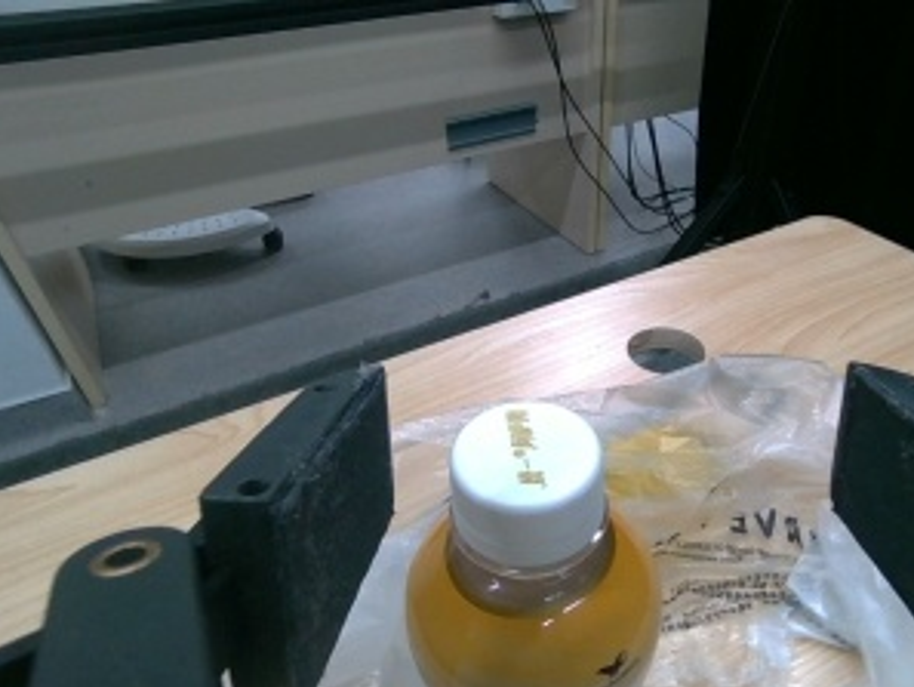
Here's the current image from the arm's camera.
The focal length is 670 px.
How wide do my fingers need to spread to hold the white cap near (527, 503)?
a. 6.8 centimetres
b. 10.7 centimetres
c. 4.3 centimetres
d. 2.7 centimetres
d
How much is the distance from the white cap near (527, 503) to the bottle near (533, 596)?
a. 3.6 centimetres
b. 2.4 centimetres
b
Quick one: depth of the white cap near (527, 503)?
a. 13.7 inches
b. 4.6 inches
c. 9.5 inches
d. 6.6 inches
b
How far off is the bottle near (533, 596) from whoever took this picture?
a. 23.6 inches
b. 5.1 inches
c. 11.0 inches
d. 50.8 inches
b
